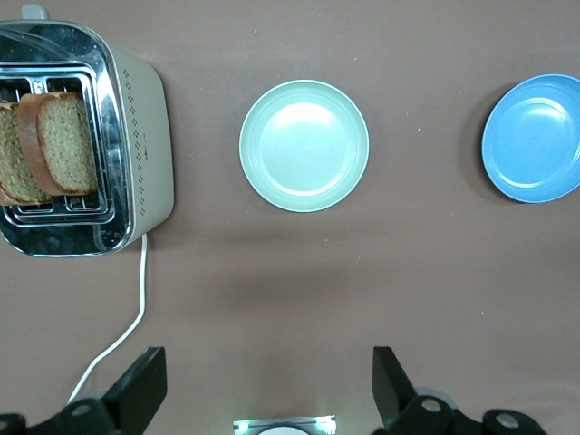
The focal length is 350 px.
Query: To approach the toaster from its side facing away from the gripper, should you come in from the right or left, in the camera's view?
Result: Left
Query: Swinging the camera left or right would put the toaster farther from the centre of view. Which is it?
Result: Right
